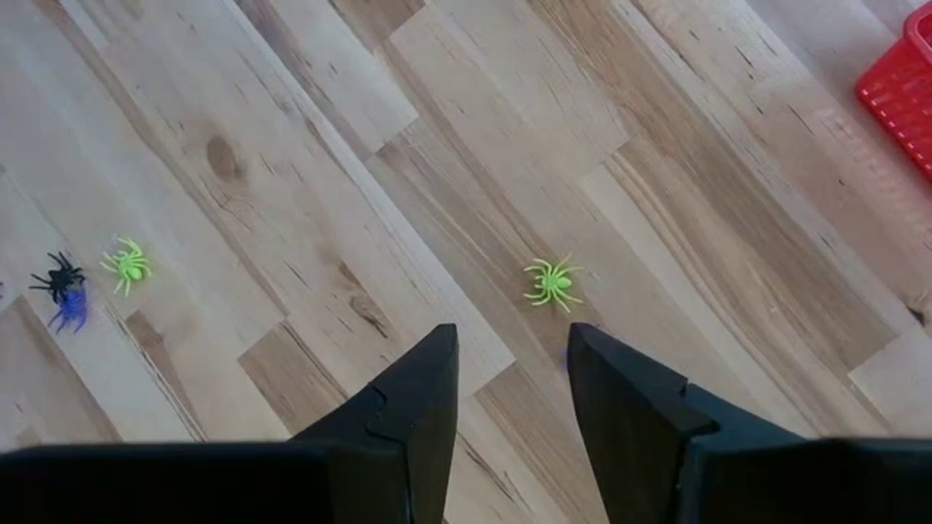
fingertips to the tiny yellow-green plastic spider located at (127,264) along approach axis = 6.9 inches
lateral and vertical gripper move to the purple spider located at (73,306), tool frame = left: 10.3 inches, then down: 2.9 inches
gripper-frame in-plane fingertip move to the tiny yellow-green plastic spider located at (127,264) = left: 8.9 inches, then down: 1.9 inches
